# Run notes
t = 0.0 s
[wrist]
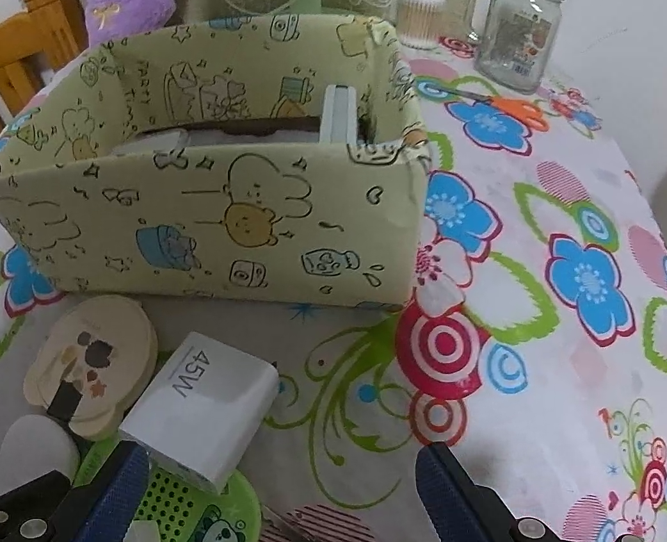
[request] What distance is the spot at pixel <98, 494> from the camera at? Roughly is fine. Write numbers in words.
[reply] seven centimetres
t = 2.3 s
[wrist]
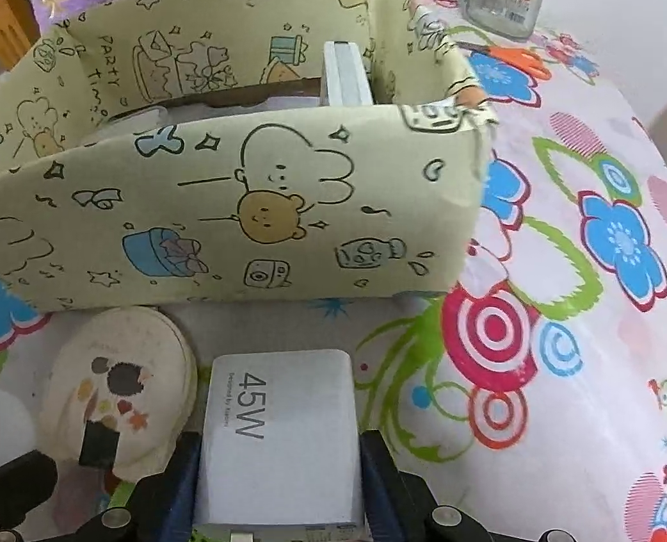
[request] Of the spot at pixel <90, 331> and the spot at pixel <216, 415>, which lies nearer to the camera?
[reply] the spot at pixel <216, 415>
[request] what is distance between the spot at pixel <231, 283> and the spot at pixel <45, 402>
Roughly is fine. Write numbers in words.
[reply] ten centimetres
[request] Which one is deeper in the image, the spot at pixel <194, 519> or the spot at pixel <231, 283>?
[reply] the spot at pixel <231, 283>
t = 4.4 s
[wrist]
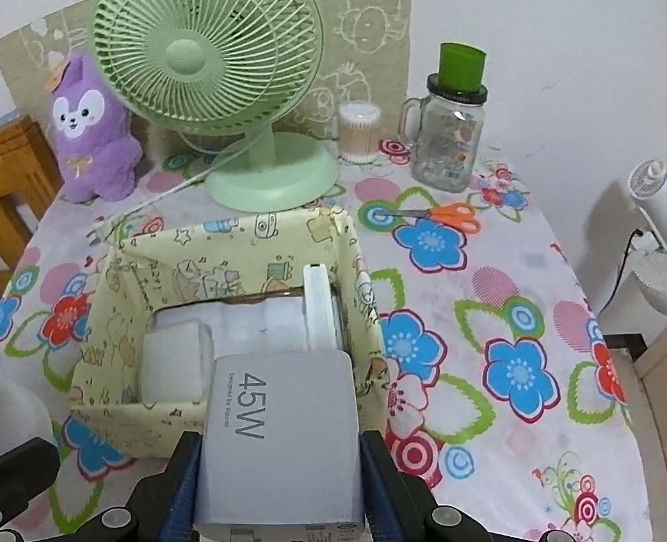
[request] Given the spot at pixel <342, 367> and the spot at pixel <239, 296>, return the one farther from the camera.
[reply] the spot at pixel <239, 296>
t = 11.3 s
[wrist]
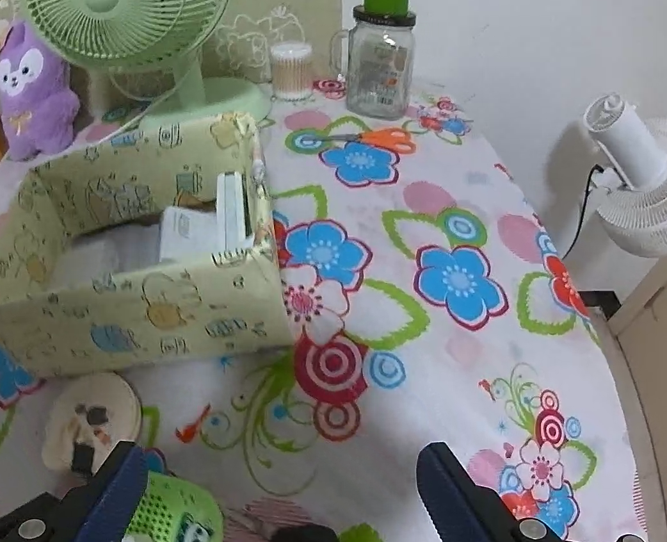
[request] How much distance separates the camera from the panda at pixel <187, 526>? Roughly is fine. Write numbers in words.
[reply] eighteen centimetres
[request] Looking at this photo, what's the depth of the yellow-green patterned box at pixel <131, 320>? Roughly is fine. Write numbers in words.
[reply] twenty centimetres
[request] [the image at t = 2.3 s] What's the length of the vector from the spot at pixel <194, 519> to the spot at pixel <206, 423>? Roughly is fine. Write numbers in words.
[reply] three centimetres
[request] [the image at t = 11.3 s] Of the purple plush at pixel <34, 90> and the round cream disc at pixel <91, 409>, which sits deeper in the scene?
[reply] the purple plush
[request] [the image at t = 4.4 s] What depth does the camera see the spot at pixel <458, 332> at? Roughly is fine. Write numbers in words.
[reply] thirty-five centimetres
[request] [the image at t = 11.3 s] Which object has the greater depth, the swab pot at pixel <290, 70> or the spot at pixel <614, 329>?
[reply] the spot at pixel <614, 329>
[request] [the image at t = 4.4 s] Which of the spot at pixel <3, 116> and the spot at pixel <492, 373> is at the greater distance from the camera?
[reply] the spot at pixel <3, 116>
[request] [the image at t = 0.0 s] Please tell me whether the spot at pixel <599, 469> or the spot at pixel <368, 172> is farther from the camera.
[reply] the spot at pixel <599, 469>
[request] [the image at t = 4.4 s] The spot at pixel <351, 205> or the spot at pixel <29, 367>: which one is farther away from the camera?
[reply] the spot at pixel <351, 205>
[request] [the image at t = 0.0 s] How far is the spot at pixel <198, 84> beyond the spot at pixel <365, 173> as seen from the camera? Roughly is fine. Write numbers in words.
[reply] eleven centimetres
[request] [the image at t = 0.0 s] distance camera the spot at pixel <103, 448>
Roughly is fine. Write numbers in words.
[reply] fourteen centimetres
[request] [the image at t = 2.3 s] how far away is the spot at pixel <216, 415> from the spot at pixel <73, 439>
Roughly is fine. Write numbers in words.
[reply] eight centimetres
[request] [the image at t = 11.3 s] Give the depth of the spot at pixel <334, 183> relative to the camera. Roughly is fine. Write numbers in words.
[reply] thirty-eight centimetres
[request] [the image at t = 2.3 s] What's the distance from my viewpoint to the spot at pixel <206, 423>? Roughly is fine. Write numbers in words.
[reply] ten centimetres
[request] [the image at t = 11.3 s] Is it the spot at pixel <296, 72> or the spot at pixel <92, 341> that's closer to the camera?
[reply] the spot at pixel <92, 341>
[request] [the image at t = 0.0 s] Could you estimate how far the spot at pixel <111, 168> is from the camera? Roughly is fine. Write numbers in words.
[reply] twelve centimetres
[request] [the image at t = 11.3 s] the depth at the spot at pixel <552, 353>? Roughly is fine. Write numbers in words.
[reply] twenty-seven centimetres
